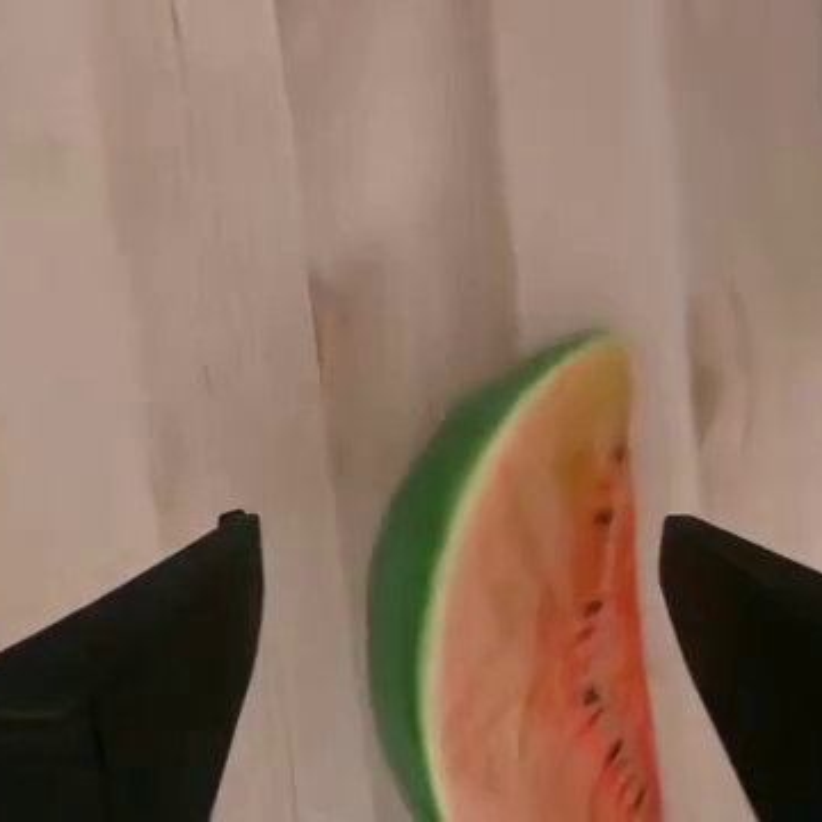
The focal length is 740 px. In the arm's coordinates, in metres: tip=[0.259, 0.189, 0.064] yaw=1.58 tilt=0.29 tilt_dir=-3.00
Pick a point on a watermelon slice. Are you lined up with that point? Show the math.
Watermelon slice: at (535, 606)
Where the gripper would land: (463, 495)
Offset right in the picture ≈ 0.016 m
Offset up in the picture ≈ -0.024 m
Picture right, in the arm's axes = (cos(yaw), sin(yaw)) = (cos(1.58), sin(1.58)) = (-0.009, 1.000)
Picture up, in the arm's axes = (-sin(yaw), cos(yaw)) = (-1.000, -0.009)
Move = offset right × picture right + offset up × picture up = 0.016 × (-0.009, 1.000) + (-0.024) × (-1.000, -0.009) = (0.024, 0.016) m
Goal = tip + move = (0.259, 0.189) + (0.024, 0.016) = (0.283, 0.205) m
Length of the move = √(0.024² + 0.016²) = 0.029 m
Lined up (within 0.02 m)? 0.029 ≥ 0.02, so no
